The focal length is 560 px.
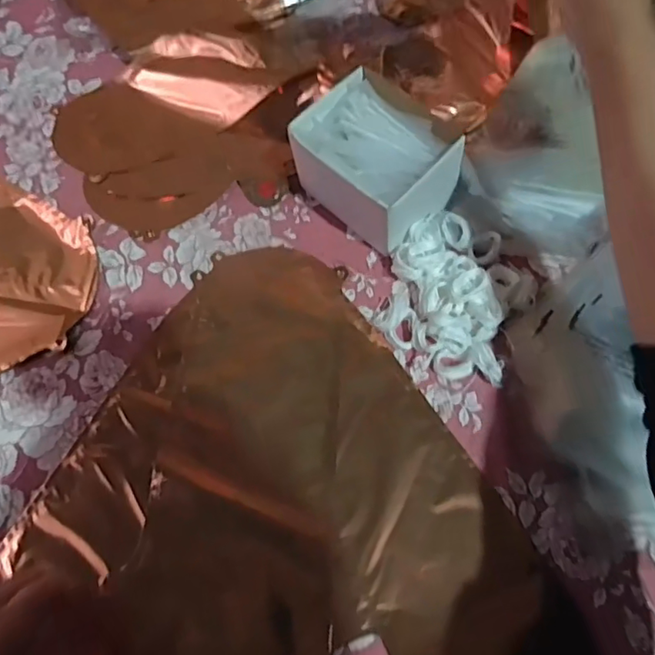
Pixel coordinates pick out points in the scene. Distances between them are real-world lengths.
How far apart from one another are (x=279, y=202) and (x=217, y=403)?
0.20m

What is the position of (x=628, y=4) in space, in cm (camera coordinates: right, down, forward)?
(17.3, -18.5, 31.3)

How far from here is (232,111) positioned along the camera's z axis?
53.9 centimetres

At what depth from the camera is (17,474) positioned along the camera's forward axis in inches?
15.81

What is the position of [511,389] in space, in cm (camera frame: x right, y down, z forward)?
(14.4, 4.8, 43.1)

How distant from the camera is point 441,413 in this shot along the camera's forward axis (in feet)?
1.38

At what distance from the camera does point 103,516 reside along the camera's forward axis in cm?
38.6

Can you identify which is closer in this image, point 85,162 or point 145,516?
point 145,516

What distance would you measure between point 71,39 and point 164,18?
0.10 m

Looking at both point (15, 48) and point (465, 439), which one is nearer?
point (465, 439)

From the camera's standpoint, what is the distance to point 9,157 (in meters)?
0.54

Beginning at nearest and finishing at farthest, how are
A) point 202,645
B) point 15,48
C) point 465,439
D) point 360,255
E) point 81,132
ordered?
1. point 202,645
2. point 465,439
3. point 360,255
4. point 81,132
5. point 15,48

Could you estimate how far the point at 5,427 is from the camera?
0.42 metres

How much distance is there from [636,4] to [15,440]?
492mm

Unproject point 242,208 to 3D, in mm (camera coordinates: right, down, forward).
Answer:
(-77, -109, 512)

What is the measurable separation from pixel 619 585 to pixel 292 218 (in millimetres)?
379

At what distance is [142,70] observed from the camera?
0.57m

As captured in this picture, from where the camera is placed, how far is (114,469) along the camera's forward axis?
40.2 cm

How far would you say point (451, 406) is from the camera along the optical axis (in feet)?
1.39

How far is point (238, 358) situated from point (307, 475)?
10.7 centimetres

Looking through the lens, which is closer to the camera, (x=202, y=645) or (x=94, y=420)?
(x=202, y=645)

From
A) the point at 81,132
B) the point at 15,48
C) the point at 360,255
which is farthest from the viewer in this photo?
the point at 15,48

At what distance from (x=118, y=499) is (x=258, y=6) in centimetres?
53.4
